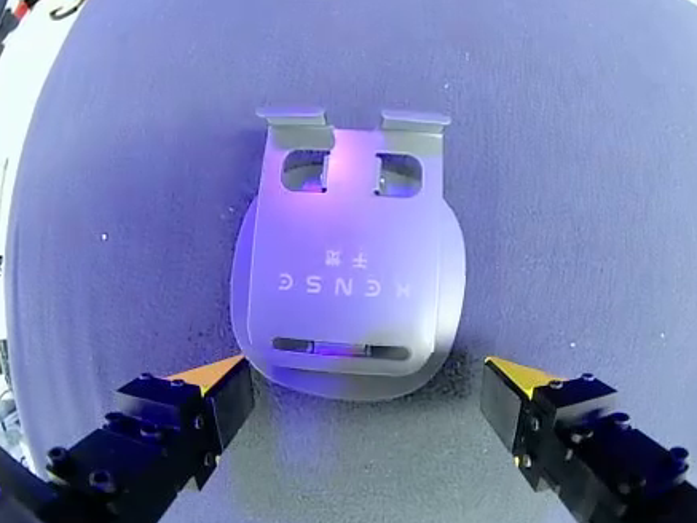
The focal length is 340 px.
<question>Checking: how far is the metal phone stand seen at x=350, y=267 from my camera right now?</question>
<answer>3.9 inches</answer>
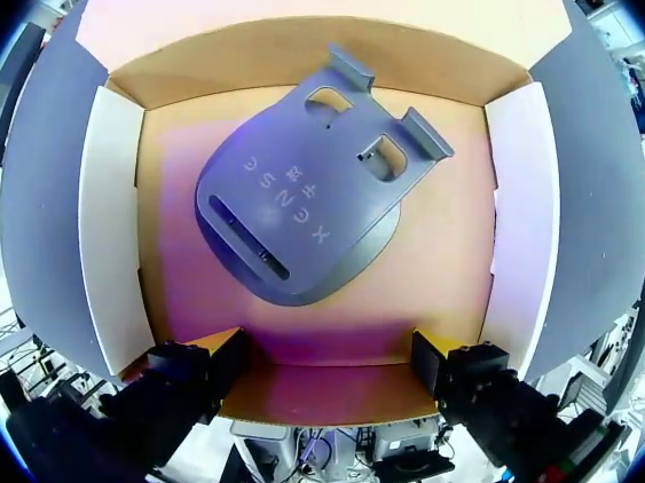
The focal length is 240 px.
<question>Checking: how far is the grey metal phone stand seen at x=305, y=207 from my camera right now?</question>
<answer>2.9 inches</answer>
